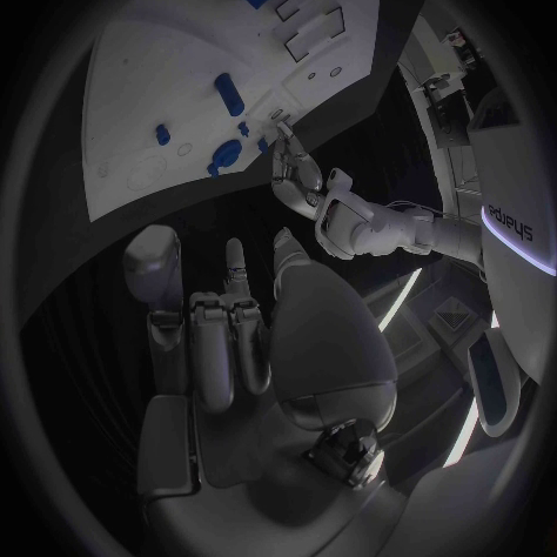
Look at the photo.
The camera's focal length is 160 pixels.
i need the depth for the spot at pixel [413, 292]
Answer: 188.6 cm.
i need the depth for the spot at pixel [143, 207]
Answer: 22.0 cm.
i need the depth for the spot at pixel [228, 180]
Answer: 42.0 cm.
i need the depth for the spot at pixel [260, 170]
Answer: 51.6 cm.
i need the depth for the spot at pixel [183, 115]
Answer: 11.2 cm.
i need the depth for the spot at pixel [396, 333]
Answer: 181.7 cm.
